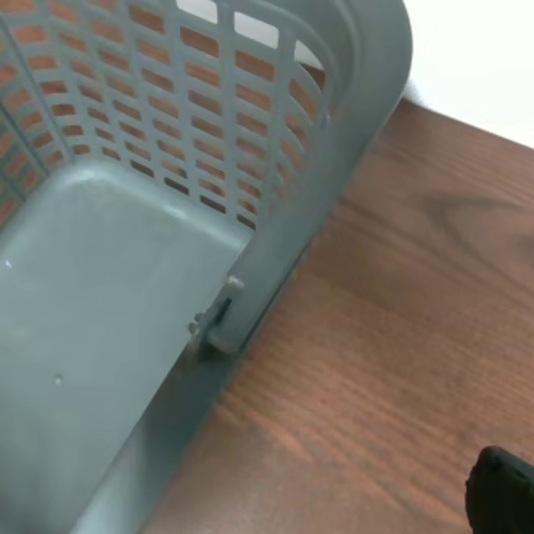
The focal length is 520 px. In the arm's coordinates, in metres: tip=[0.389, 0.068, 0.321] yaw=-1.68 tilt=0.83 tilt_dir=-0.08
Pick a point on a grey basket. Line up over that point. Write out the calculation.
Grey basket: pixel (32, 177)
Spot straight below the gripper: (245, 488)
Gap right in the picture ≈ -0.180 m
Gap up in the picture ≈ 0.246 m
Picture right, in the arm's axes = (cos(yaw), sin(yaw)) = (cos(-1.68), sin(-1.68)) = (-0.109, -0.994)
Picture up, in the arm's axes = (-sin(yaw), cos(yaw)) = (0.994, -0.109)
Move = gap right × picture right + gap up × picture up = -0.180 × (-0.109, -0.994) + 0.246 × (0.994, -0.109) = (0.264, 0.152) m
Goal = tip + move = (0.389, 0.068) + (0.264, 0.152) = (0.653, 0.220) m
Distance to move = √(0.264² + 0.152²) = 0.305 m
Lined up to begin with (within 0.02 m)? 0.305 ≥ 0.02, so no
